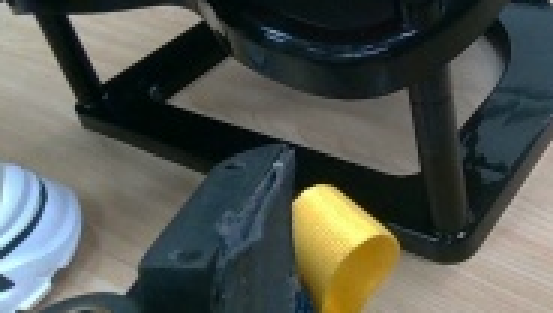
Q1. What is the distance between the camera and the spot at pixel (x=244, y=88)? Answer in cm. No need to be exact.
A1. About 41 cm

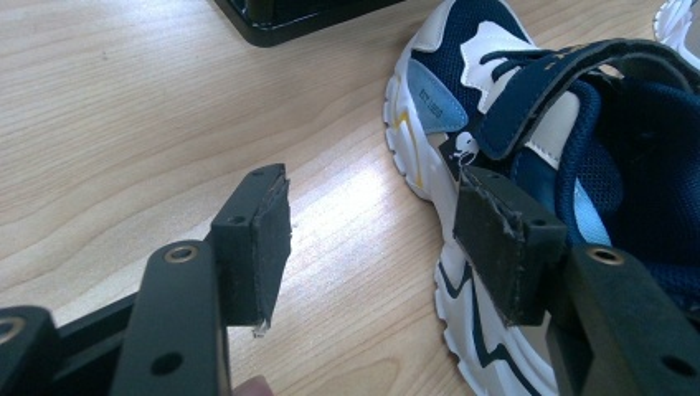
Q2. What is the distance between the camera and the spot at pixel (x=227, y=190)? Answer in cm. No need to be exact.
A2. About 17 cm

